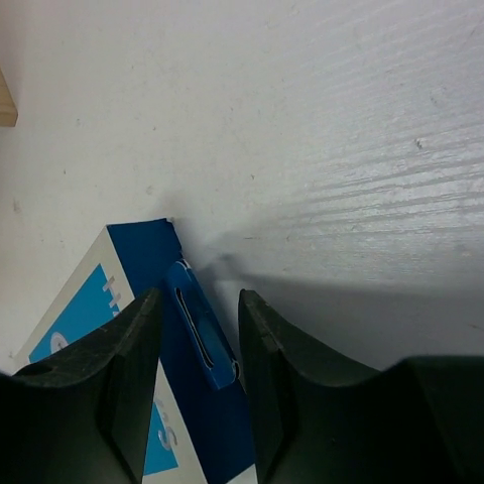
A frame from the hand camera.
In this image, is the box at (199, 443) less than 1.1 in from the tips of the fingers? no
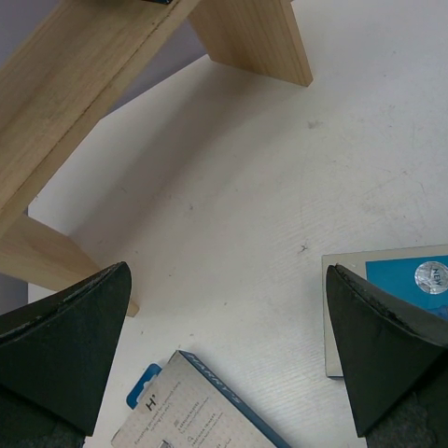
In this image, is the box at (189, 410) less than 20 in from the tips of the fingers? yes
